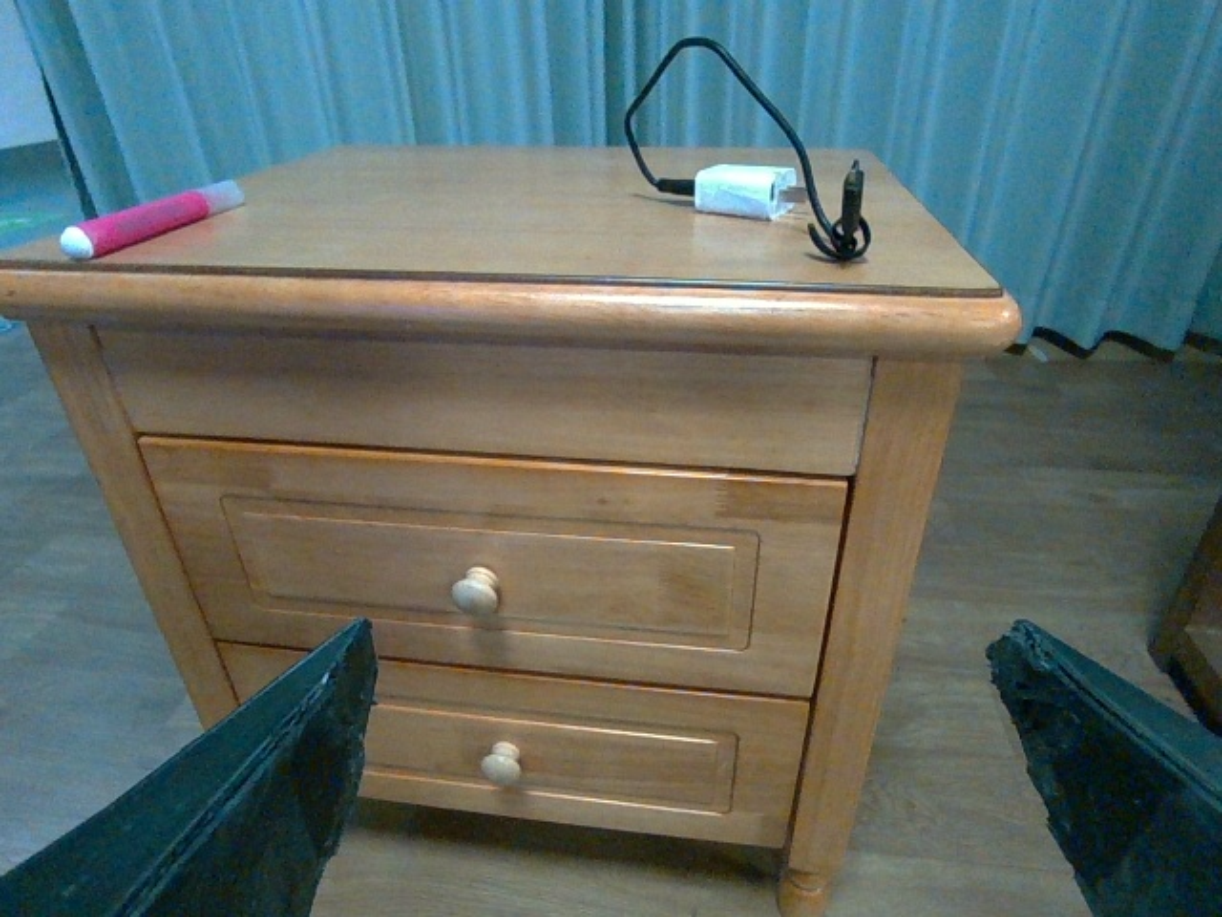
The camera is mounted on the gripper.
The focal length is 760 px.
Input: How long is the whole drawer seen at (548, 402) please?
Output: Estimated 36.7 centimetres.
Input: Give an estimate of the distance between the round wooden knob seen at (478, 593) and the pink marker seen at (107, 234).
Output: Estimated: 24.9 centimetres.
